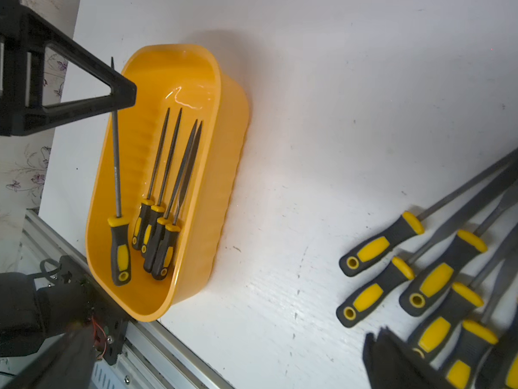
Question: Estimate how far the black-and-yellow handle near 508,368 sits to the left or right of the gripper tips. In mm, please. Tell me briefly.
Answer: From here, 158 mm to the right.

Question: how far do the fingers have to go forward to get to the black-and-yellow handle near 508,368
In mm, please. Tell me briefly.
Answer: About 38 mm along the axis.

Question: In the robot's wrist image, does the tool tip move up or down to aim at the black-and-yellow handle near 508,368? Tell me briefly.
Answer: Down, in the image.

